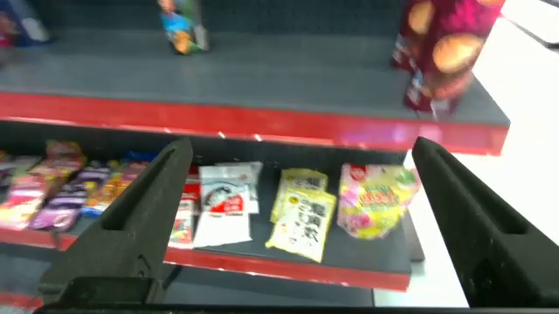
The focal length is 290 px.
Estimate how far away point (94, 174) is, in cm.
87.0
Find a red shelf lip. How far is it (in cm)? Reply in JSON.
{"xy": [189, 119], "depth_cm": 38.7}
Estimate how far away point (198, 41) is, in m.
0.50
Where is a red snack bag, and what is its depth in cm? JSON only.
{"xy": [465, 17], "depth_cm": 28.1}
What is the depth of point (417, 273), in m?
1.18
